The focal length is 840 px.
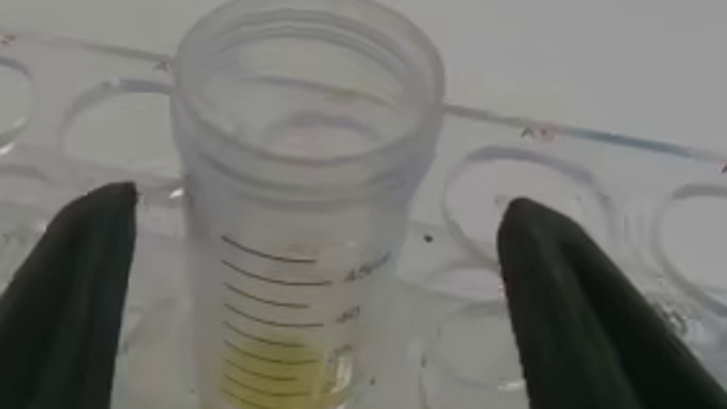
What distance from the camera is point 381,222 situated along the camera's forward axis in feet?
0.324

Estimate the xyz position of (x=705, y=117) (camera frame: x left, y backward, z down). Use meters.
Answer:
(-0.106, -0.281, -0.027)

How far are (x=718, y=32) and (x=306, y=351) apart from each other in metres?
0.249

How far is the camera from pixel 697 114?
0.282m

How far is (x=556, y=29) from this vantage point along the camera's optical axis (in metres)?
0.303

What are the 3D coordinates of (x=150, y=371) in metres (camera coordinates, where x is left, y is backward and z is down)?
(0.050, -0.190, 0.039)

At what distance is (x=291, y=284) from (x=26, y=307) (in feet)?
0.104

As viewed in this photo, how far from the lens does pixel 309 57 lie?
0.336ft

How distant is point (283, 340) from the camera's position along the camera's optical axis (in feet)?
0.365

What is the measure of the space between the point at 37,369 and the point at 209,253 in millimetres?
28

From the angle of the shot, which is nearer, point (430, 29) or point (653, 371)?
point (653, 371)

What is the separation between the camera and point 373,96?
10.1 cm

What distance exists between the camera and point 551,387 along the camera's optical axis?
0.342 ft

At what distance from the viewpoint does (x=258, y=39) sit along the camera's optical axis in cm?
10.0

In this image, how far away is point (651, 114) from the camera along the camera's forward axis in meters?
0.280

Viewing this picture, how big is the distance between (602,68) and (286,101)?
0.214 m

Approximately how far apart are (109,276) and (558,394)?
57 millimetres

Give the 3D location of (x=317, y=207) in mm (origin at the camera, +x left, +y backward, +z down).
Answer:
(5, -92, 0)
